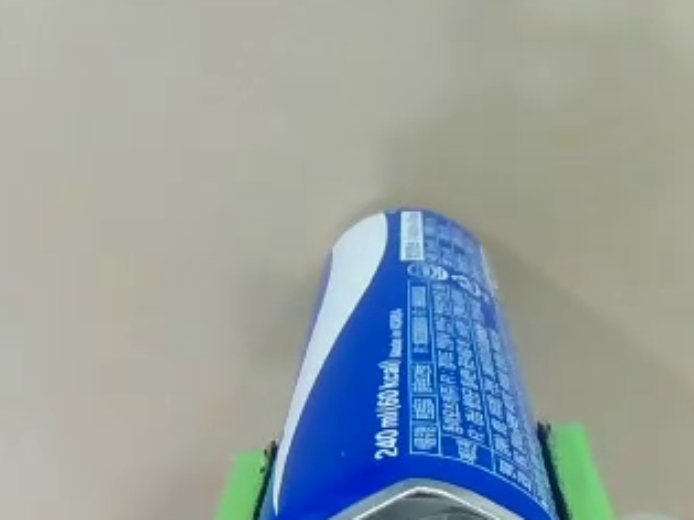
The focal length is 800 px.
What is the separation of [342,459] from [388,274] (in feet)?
0.23

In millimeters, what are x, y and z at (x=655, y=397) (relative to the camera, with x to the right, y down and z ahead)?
(99, 45, 243)

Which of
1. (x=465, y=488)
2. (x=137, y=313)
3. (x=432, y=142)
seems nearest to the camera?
(x=465, y=488)

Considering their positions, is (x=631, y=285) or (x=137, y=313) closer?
(x=631, y=285)

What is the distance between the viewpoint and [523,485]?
108 millimetres

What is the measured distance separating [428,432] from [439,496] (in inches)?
0.54

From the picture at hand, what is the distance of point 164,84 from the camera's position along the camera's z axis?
24.1 cm

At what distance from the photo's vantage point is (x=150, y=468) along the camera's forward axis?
271mm

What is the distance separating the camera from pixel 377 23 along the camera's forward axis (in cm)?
22.9

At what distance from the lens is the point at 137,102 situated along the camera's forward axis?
0.24 metres

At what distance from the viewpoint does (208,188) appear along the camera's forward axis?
247 millimetres

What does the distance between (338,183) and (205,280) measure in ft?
0.17

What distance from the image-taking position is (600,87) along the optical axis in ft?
0.74

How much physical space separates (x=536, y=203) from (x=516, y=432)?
123 mm

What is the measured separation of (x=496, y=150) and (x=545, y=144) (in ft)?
0.05

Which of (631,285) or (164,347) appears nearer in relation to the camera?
(631,285)

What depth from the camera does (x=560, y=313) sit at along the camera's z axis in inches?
9.48

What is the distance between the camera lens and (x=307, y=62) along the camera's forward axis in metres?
0.23

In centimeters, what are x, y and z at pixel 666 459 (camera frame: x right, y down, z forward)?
(10.6, 6.7, 24.7)

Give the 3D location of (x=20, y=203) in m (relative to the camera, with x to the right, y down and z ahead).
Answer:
(-0.111, -0.018, 0.257)

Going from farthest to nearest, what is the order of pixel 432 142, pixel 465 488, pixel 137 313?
pixel 137 313 → pixel 432 142 → pixel 465 488

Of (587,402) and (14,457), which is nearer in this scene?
(587,402)

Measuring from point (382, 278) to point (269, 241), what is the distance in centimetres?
7.7
